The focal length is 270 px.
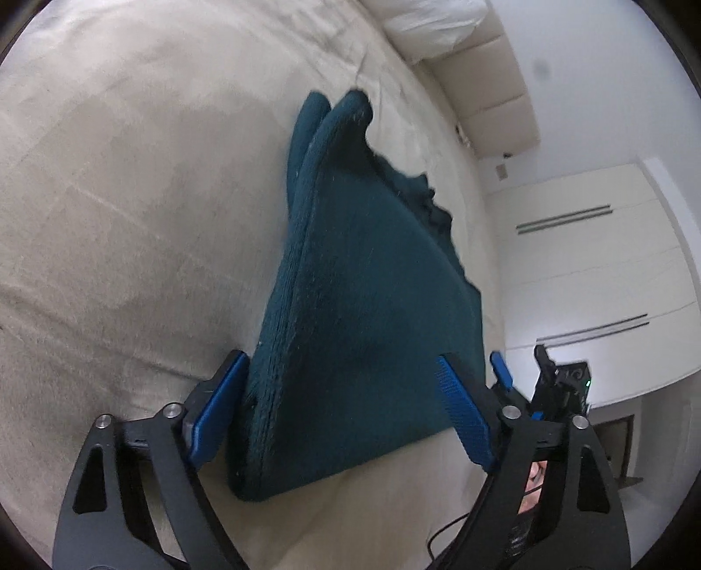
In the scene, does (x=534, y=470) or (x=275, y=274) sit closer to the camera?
(x=275, y=274)

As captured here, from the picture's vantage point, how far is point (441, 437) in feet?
0.884

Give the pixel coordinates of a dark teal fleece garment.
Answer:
[368,290]

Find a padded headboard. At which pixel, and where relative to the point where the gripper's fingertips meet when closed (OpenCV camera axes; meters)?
[486, 75], offset (0.896, -1.323, 0.985)

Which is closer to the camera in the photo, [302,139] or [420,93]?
[302,139]

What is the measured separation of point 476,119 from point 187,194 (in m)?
1.989

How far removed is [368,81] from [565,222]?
2275 millimetres

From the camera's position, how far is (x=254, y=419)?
0.098 m

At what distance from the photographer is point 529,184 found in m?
1.966

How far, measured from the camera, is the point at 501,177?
2.013 meters

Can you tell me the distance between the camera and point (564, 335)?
56.03 inches

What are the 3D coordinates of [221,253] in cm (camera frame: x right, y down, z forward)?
(-5.3, -1.3, 11.0)

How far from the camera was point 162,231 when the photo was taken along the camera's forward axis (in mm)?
88

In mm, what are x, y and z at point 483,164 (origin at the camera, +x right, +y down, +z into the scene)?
(1222, -1029, 1940)

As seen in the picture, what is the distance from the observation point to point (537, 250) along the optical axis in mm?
1776

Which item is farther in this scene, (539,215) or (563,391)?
(539,215)

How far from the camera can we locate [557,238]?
1674mm

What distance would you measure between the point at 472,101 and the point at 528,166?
939 mm

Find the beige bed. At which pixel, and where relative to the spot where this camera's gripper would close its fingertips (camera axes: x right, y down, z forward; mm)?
(132, 197), offset (-79, -67, -55)
